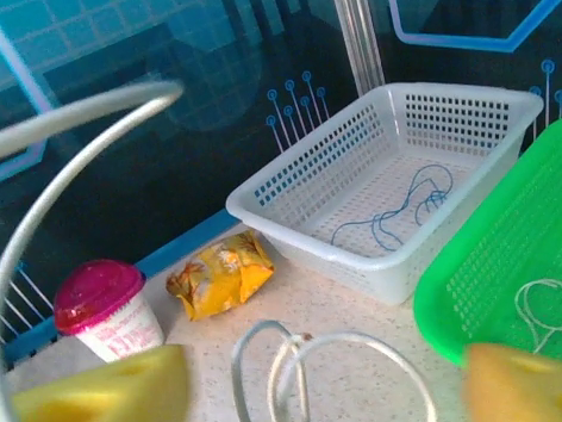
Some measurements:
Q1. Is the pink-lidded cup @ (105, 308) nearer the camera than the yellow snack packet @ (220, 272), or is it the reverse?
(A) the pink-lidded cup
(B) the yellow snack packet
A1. A

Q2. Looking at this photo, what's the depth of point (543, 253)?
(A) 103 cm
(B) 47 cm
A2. B

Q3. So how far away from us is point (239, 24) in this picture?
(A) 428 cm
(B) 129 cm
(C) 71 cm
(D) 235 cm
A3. C

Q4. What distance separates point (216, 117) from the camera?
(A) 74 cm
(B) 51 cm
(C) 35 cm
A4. A

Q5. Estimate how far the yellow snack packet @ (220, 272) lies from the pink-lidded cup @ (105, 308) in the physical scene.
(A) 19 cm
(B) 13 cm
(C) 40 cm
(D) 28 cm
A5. B

